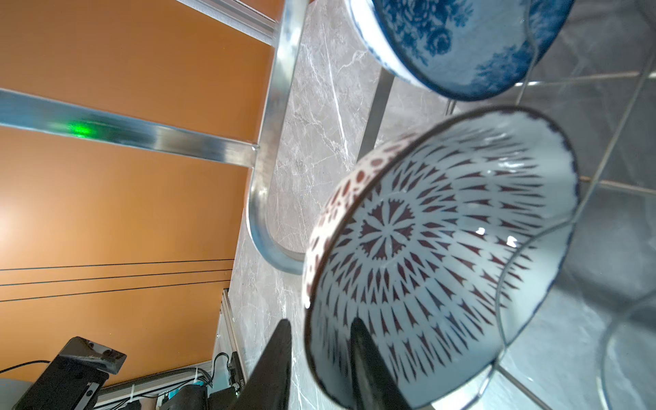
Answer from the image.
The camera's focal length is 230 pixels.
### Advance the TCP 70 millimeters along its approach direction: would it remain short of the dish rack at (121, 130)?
no

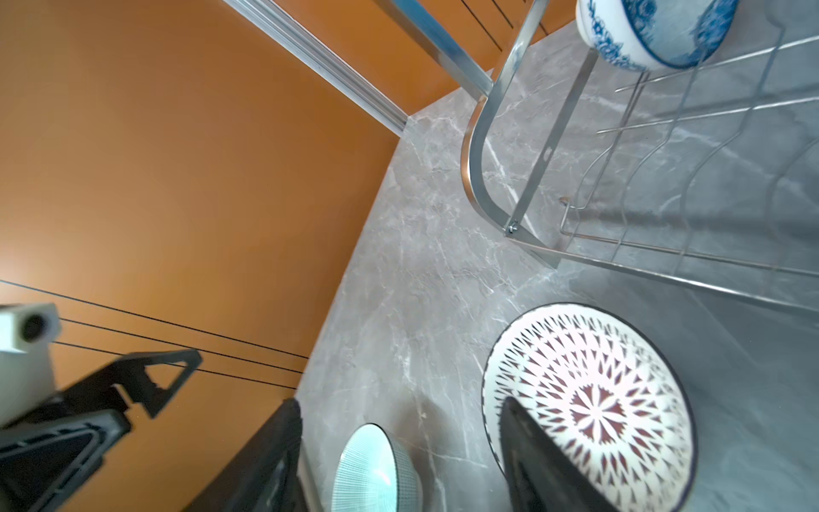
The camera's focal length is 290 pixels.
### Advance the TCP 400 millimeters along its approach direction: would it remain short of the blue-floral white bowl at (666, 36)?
no

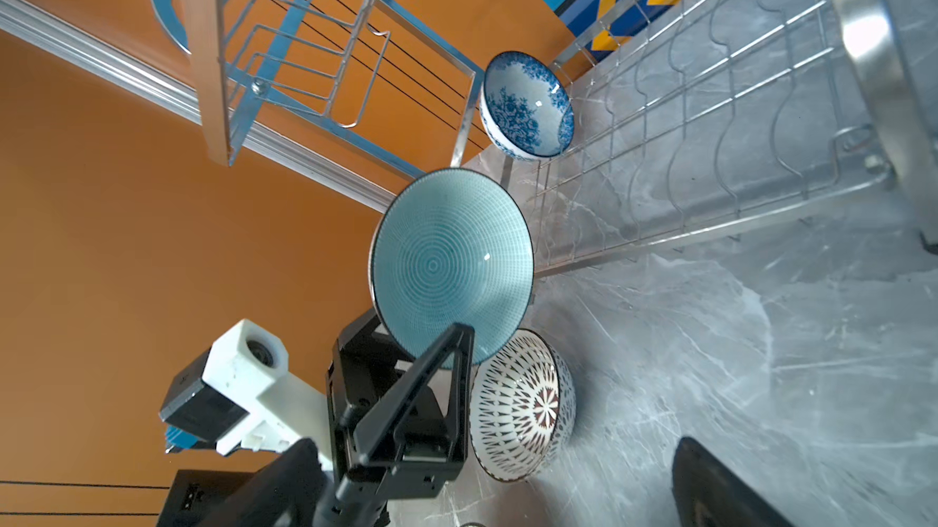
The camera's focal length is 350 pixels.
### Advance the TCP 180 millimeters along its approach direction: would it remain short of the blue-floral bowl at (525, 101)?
yes

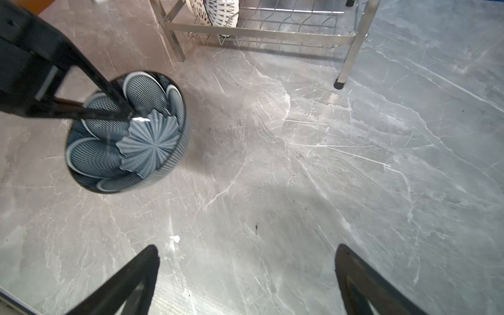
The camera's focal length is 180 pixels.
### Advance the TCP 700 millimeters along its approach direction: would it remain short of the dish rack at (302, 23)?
no

